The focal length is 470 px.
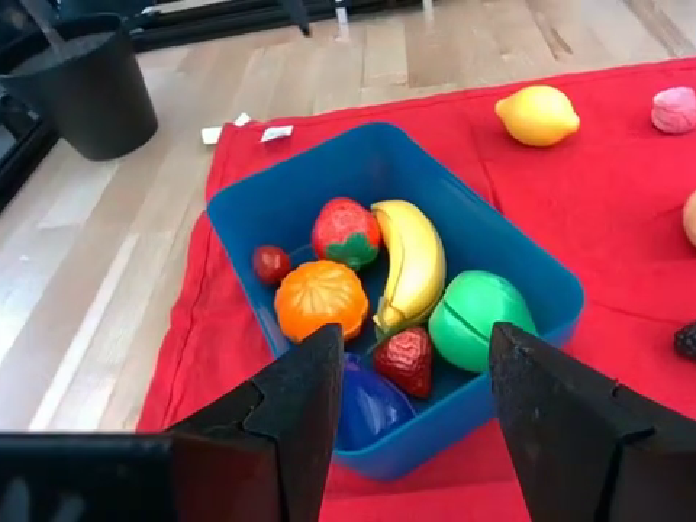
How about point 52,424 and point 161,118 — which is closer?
point 52,424

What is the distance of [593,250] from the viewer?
0.910ft

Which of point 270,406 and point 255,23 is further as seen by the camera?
point 255,23

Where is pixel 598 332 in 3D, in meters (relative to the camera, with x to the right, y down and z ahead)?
(0.133, 0.038, 0.241)

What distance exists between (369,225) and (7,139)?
2959 millimetres

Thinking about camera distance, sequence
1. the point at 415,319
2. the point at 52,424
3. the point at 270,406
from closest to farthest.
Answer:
1. the point at 270,406
2. the point at 415,319
3. the point at 52,424

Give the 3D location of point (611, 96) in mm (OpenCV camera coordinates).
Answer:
(218, -136, 375)

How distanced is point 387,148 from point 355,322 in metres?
0.120

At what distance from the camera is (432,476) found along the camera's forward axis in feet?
0.704

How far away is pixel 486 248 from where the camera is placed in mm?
247

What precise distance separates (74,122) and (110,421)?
294mm

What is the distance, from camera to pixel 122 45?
43.1cm

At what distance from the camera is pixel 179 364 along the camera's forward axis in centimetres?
29.1

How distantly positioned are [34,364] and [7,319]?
0.192ft

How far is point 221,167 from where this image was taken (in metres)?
0.420

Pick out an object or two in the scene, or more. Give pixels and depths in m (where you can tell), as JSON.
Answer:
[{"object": "green fruit", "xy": [482, 319]}, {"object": "banana", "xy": [412, 264], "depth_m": 0.262}]

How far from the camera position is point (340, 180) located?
314mm

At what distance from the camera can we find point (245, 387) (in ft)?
0.246
